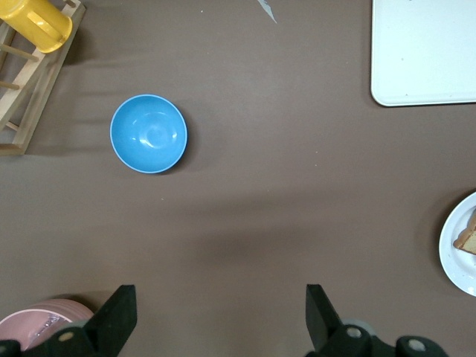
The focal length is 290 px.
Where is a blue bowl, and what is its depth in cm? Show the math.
Position in the image: (147, 126)
Opposite edges: (148, 94), (148, 172)
Size in pixels = 172 − 94 = 78 px
Real size ≈ 13.6 cm
Depth = focal length × real size ÷ size in pixels = 290 × 13.6 ÷ 78 = 50.6 cm
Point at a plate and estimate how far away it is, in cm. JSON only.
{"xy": [458, 263], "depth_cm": 54.9}
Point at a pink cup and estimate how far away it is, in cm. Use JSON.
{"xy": [32, 325], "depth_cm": 56.2}
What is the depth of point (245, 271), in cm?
57.4
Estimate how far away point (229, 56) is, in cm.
51.8
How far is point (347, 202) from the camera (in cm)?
54.9
